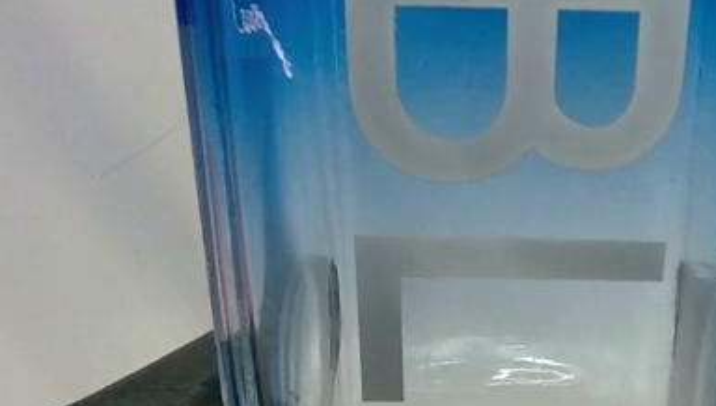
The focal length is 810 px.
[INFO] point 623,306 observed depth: 6.9 cm
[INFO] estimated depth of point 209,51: 7.0 cm
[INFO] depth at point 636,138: 6.4 cm
